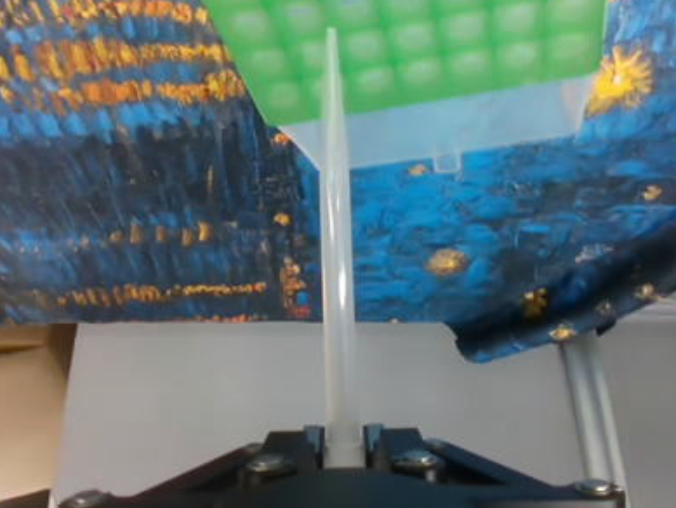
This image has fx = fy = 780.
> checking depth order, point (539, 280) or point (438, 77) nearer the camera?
Point (438, 77)
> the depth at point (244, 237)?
63.8 cm
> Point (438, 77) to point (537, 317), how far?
50.4 cm
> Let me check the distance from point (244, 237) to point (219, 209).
4.6 cm
